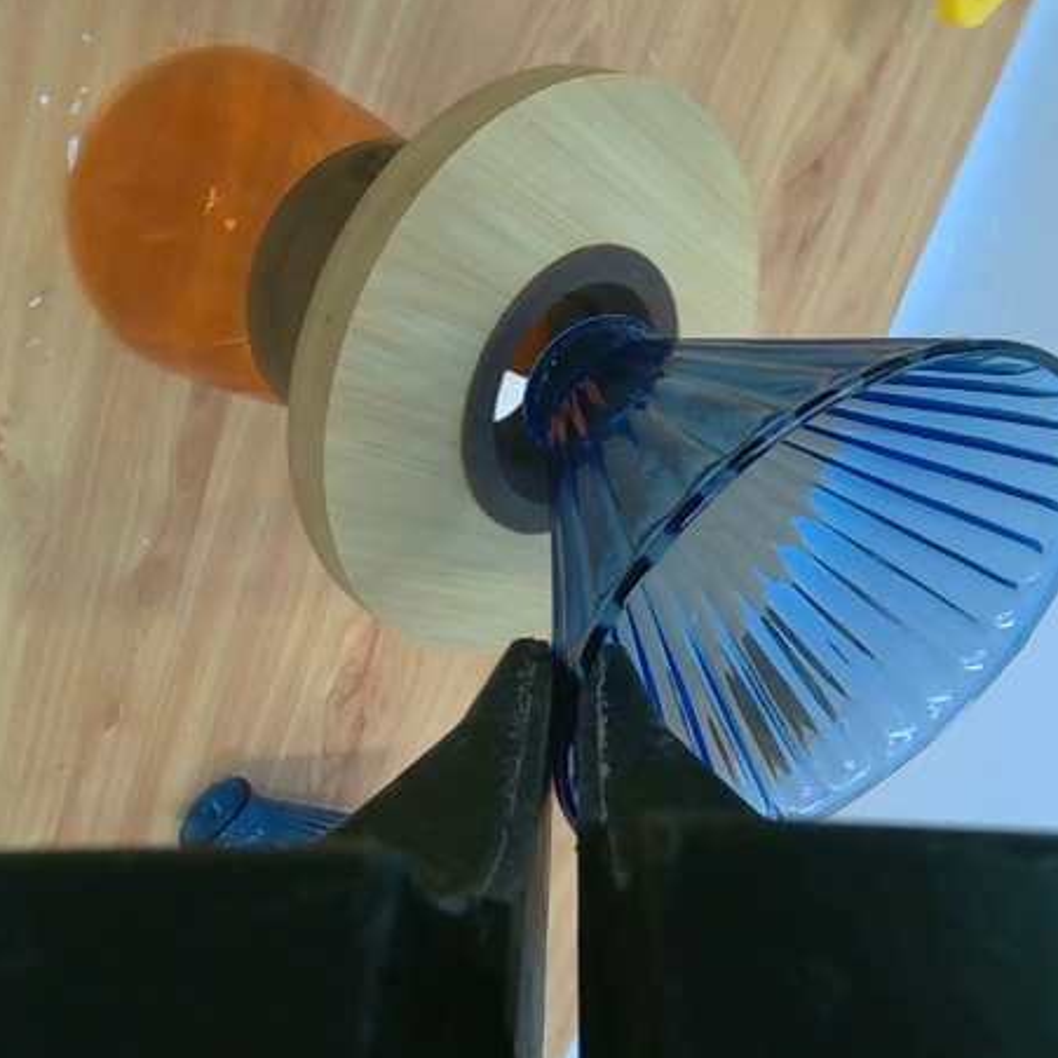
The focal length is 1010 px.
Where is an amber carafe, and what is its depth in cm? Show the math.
Position in the image: (177, 214)
Edges: (137, 353), (278, 54)
Size in pixels = √((278 − 137)² + (353 − 54)²) = 331 px
Physical size ≈ 9.0 cm
Distance from the camera = focal length × physical size ÷ size in pixels = 1010 × 9.0 ÷ 331 = 27.5 cm
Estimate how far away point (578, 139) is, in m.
0.17
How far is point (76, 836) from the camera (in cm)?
34.1
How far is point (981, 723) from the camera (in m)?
0.60
